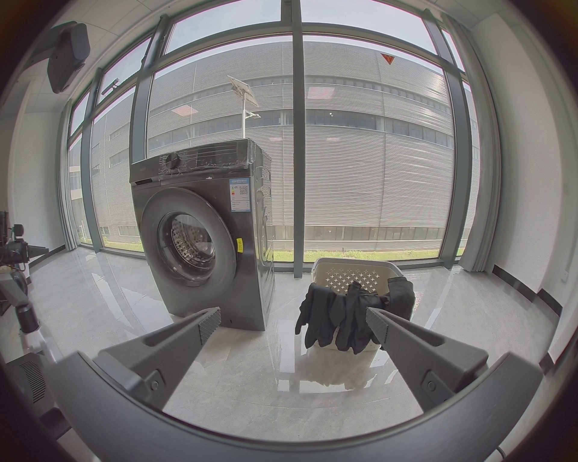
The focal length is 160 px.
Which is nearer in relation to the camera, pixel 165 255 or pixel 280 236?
pixel 165 255

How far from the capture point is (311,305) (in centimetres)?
50.8

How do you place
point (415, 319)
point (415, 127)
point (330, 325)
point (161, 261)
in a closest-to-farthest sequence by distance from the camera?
point (330, 325)
point (161, 261)
point (415, 319)
point (415, 127)

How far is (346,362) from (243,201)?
2.498 ft

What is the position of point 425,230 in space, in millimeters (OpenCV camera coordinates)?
(1250, -1, 1153)

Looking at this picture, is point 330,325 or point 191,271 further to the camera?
point 191,271

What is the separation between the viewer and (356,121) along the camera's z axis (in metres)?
0.931

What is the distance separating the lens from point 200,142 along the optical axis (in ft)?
3.394

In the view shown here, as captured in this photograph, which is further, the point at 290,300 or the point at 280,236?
the point at 280,236

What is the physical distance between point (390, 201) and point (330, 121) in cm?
76.0

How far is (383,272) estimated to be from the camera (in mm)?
656

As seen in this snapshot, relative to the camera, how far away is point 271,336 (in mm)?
667

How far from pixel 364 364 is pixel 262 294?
0.542 meters

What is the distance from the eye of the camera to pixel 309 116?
0.946 metres

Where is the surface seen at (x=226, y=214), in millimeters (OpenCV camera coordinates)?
(-213, -57, 507)

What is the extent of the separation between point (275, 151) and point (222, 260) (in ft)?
2.808

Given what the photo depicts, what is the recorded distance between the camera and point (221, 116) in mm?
971

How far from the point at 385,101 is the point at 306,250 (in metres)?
1.350

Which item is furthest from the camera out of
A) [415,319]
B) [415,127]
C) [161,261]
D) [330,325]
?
[415,127]

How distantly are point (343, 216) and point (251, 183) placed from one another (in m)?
0.869

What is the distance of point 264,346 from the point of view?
61.4 centimetres

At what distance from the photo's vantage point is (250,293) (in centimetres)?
60.2

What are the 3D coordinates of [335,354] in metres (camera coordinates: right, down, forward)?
(0.204, 0.542, 0.562)
